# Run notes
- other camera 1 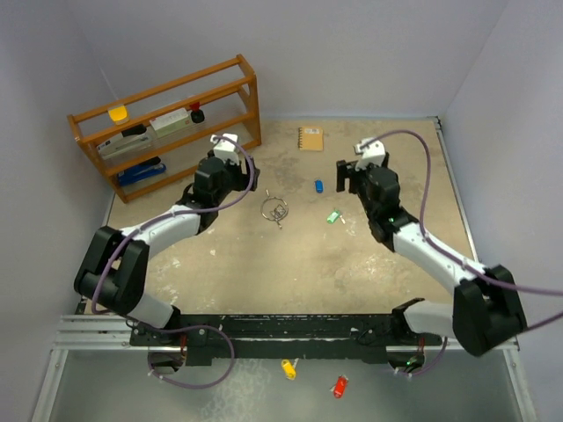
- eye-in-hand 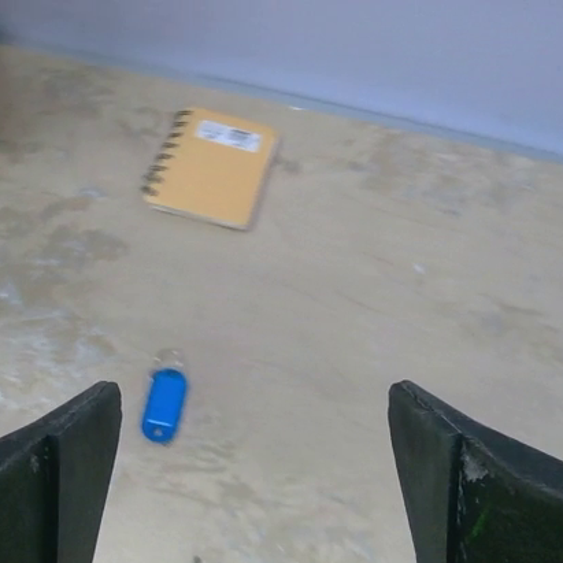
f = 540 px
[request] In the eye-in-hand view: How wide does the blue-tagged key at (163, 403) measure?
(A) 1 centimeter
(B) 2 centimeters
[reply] B
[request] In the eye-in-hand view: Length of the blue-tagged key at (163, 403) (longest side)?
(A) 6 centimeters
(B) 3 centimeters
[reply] A
